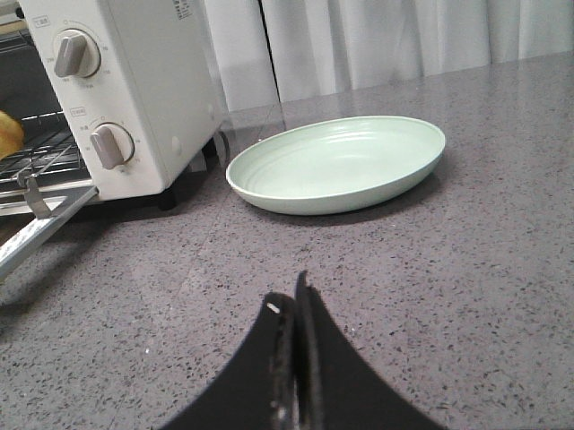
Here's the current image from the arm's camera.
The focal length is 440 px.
The z-distance from the camera to pixel (380, 158) is 43 cm.
Looking at pixel (188, 189) and pixel (384, 299), what sits nearer the lens is pixel (384, 299).
The distance of pixel (471, 150) from pixel (380, 158) is about 8 cm.
